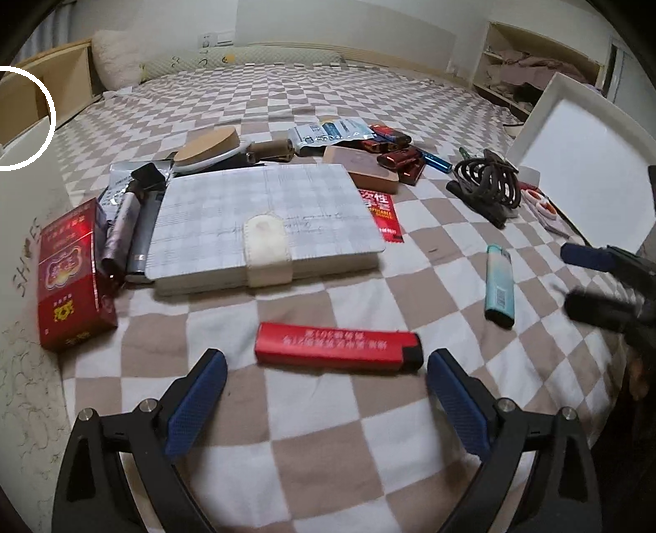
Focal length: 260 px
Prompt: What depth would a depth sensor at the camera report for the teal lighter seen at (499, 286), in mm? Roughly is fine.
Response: 151 millimeters

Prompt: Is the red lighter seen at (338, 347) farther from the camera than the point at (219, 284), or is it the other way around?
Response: the point at (219, 284)

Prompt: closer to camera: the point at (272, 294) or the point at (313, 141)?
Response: the point at (272, 294)

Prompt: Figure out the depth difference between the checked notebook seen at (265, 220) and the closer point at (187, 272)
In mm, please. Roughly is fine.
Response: 30 millimeters

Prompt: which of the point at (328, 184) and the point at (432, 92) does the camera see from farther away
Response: the point at (432, 92)

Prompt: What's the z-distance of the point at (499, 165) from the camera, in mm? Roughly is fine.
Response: 209 millimeters

